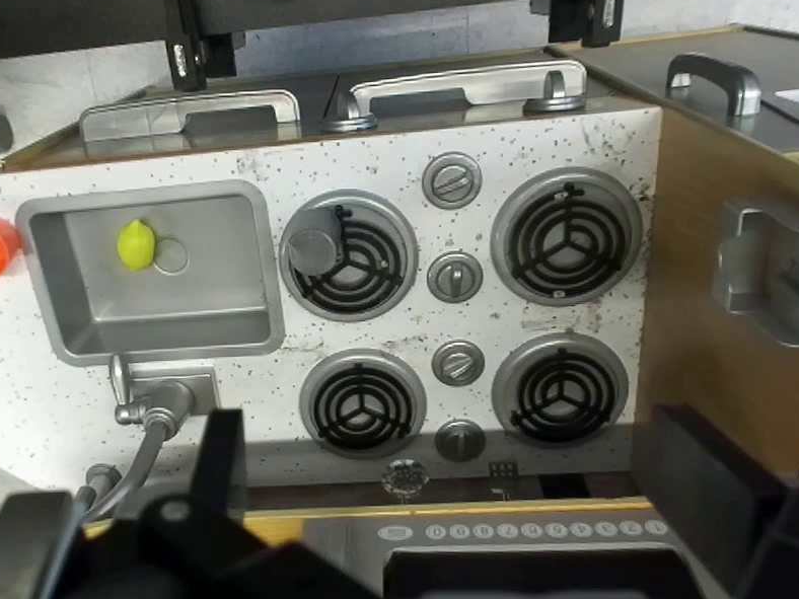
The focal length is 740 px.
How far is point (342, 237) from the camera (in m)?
0.687
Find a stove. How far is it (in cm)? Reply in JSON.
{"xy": [401, 337], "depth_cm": 74.3}
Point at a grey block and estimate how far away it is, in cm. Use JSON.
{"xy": [312, 245], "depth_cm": 62.6}
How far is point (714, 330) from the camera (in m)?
0.568
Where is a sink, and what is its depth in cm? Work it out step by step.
Pixel: (212, 279)
Opposite edges: (34, 287), (275, 264)
Size in the image = √((275 - 34)² + (287 - 264)²) = 242 px
True size ≈ 24.5 cm
Distance from the camera = focal length × true size / size in the image = 740 × 24.5 / 242 = 74.9 cm
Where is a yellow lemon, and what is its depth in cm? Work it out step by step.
Pixel: (135, 245)
Opposite edges: (136, 220), (136, 271)
Size in the image = 271 - 220 = 51 px
True size ≈ 5.3 cm
Distance from the camera = focal length × true size / size in the image = 740 × 5.3 / 51 = 76.9 cm
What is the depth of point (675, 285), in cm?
62.8
